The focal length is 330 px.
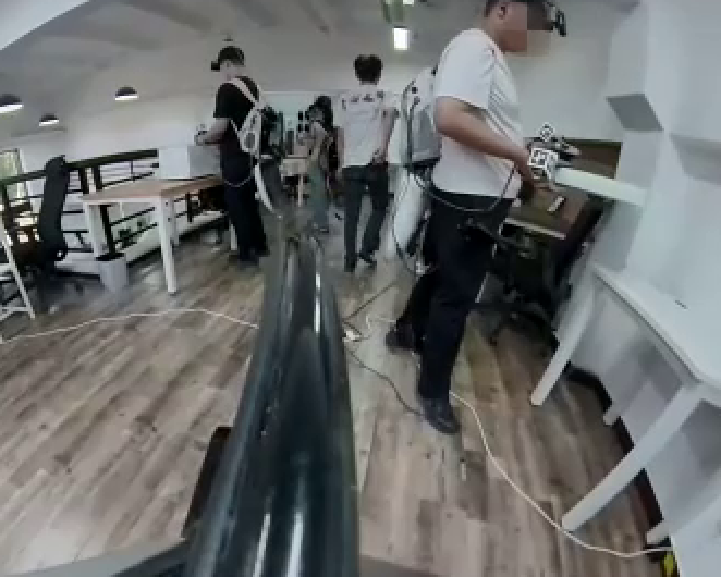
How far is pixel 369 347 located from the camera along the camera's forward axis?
6.496ft

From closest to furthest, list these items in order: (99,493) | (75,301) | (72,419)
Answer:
(99,493)
(72,419)
(75,301)

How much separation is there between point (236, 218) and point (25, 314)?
1991mm

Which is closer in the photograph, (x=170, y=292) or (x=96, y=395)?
(x=96, y=395)

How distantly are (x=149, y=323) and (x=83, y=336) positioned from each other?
449 millimetres

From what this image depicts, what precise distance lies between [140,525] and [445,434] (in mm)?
1315

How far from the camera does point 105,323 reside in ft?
5.706

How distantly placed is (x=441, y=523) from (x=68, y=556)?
4.245 ft

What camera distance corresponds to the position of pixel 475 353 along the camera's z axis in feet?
7.069

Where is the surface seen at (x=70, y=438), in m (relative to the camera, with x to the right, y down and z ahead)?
(-1.181, 0.584, 0.895)

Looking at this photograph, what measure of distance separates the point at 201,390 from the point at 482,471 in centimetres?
131.0

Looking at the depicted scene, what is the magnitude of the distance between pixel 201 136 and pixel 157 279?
1.267 meters

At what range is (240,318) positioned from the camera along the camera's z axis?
6.704 feet

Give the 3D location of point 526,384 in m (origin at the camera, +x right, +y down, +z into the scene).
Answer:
(1.009, 0.511, 1.949)

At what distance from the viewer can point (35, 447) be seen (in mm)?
790

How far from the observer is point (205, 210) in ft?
13.967

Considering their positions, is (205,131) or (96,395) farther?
(205,131)

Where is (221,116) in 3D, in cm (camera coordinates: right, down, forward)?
(-98.0, -141.0, 240.6)

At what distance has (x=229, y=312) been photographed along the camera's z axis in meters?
2.090

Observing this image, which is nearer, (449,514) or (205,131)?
(449,514)

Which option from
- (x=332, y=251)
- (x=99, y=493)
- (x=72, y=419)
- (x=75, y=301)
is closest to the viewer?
(x=99, y=493)

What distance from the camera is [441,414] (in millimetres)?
1463

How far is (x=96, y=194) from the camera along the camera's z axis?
2103 mm
